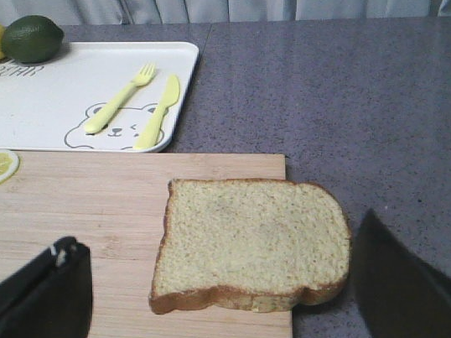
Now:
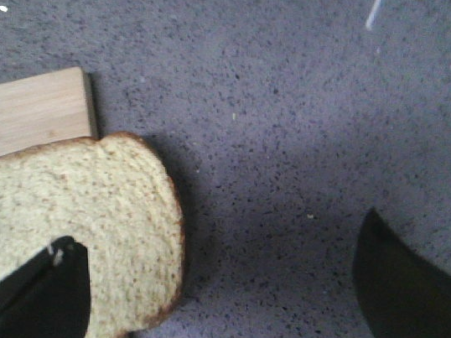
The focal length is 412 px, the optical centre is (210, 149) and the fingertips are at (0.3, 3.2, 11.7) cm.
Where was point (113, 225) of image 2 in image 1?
[303, 228]
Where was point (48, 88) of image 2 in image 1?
[262, 160]
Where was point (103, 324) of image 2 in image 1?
[289, 278]
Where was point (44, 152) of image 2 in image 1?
[263, 182]
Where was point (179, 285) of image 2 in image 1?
[346, 274]
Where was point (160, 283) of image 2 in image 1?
[332, 268]
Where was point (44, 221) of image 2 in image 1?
[258, 215]
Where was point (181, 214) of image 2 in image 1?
[350, 235]
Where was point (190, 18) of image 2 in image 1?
[357, 150]
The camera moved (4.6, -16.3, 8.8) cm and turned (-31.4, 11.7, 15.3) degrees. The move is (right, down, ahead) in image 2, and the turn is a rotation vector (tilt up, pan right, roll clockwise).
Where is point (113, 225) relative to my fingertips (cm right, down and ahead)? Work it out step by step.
Same point in image 1: (303, 228)
Lens distortion: small
With the camera's turn undone = (303, 228) rotated by (31.4, -11.7, -15.3) degrees = (206, -20)
Parallax in y = -20 - 225 = -245 px
Pixels from centre = -20 - 149 = -169 px
Depth = (focal length × move down - pixels from centre × move ahead) / parallax = (412 × (-16.3) - (-169) × 8.8) / (-245) = (-6715.6 - (-1487.2)) / (-245) = -5228.4 / (-245) = 21.3 cm
Right of the camera = (x - centre x) × depth / focal length = (113 - 210) × 21.3 / 412 = -5.0 cm
Down from the camera = (y - centre y) × depth / focal length = (225 - 149) × 21.3 / 412 = 3.9 cm
Offset = (right, down, depth) - fingertips = (-5.0, 3.9, 21.3) - (0.3, 3.2, 11.7) = (-5.3, 0.7, 9.6) cm
If I closed now, would that point be between the fingertips? no
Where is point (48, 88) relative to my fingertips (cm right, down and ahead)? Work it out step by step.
Same point in image 1: (262, 160)
Lens distortion: small
With the camera's turn undone = (262, 160) rotated by (31.4, -11.7, -15.3) degrees = (145, -90)
Parallax in y = -90 - 88 = -178 px
Pixels from centre = -90 - 149 = -239 px
Depth = (focal length × move down - pixels from centre × move ahead) / parallax = (412 × (-16.3) - (-239) × 8.8) / (-178) = (-6715.6 - (-2103.2)) / (-178) = -4612.4 / (-178) = 25.9 cm
Right of the camera = (x - centre x) × depth / focal length = (48 - 210) × 25.9 / 412 = -10.2 cm
Down from the camera = (y - centre y) × depth / focal length = (88 - 149) × 25.9 / 412 = -3.8 cm
Offset = (right, down, depth) - fingertips = (-10.2, -3.8, 25.9) - (0.3, 3.2, 11.7) = (-10.5, -7.0, 14.2) cm
If I closed now, would that point be between the fingertips? no
